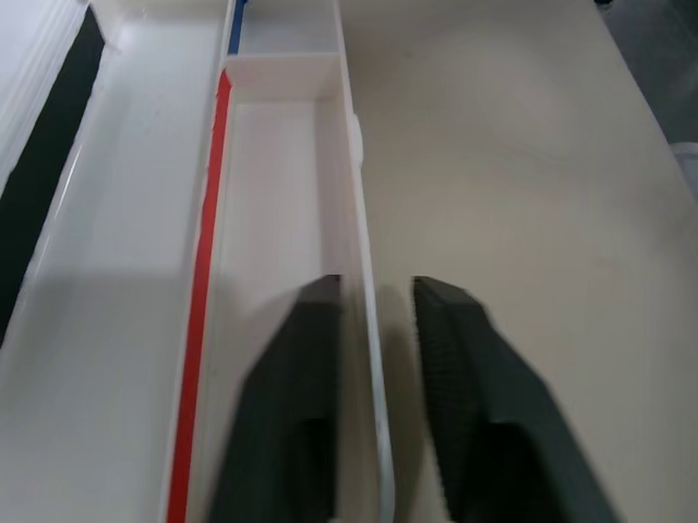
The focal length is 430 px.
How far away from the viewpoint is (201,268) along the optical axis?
11.0 centimetres

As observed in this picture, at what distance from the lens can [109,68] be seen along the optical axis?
144 mm

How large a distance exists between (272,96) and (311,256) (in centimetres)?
6.7

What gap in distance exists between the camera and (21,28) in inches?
4.60

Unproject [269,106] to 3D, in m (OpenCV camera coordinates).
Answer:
(-0.027, -0.055, 0.150)

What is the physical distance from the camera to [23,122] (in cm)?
10.9

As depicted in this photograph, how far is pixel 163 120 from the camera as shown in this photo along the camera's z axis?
140 millimetres

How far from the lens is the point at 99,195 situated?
4.84 inches

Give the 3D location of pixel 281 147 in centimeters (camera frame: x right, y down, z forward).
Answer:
(-2.1, -3.7, 13.8)

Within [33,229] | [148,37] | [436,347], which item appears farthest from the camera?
[148,37]

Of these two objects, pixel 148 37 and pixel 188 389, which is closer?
pixel 188 389

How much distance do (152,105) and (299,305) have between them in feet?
0.34

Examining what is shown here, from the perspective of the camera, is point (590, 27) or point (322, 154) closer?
point (322, 154)

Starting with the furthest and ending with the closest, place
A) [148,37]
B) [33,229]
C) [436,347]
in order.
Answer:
[148,37]
[33,229]
[436,347]

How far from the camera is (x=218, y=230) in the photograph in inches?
4.74

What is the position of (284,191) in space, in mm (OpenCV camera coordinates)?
(-19, -21, 129)

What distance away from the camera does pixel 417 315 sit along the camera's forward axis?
0.10 meters

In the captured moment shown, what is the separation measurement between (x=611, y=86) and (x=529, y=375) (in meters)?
0.14

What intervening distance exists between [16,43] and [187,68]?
0.157 ft

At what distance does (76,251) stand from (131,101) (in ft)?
0.20

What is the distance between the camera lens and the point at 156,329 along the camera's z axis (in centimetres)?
10.3

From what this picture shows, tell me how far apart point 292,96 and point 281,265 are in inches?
2.70

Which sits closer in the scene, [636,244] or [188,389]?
[188,389]
